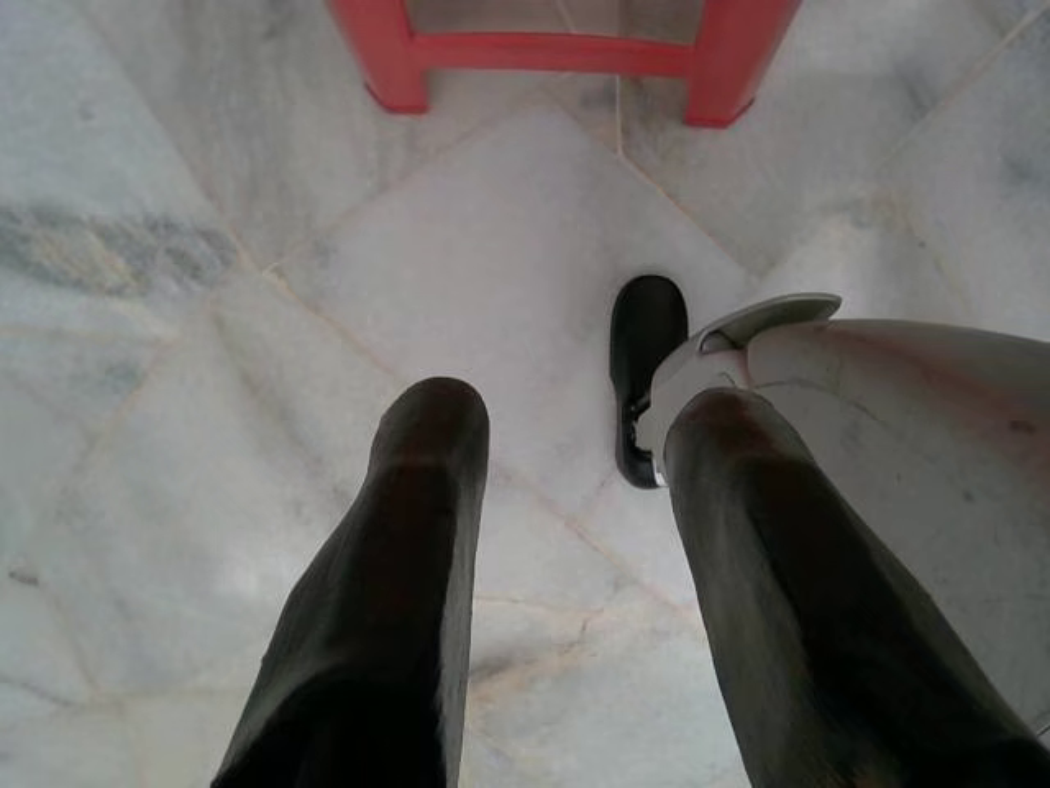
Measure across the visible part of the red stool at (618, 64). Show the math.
True span ≈ 30.6 cm
Endpoints: (361, 64), (768, 64)
Span in pixels = 768 − 361 = 407 px
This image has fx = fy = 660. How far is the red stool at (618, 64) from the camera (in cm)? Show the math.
Distance from the camera = focal length × true span ÷ span in pixels = 660 × 30.6 ÷ 407 = 49.6 cm
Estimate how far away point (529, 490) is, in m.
0.665
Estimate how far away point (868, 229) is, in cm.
61.3
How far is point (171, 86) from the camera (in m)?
0.629
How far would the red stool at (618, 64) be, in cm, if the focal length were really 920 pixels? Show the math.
Distance from the camera = focal length × true span ÷ span in pixels = 920 × 30.6 ÷ 407 = 69.2 cm
